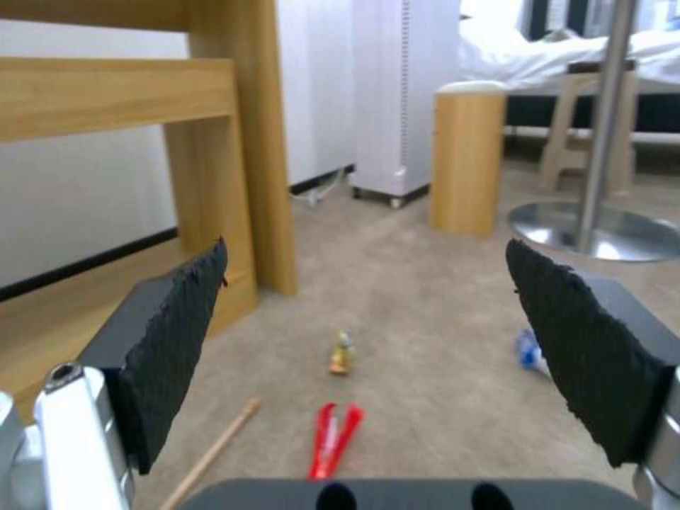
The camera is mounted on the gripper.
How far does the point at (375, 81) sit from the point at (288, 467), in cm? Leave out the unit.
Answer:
119.4
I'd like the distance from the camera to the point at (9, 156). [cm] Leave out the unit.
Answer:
90.3
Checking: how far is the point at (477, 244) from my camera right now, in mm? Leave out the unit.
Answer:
1164
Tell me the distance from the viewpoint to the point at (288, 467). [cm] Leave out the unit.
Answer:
53.2
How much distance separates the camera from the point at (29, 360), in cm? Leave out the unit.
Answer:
60.6
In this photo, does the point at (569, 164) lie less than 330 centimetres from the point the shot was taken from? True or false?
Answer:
true
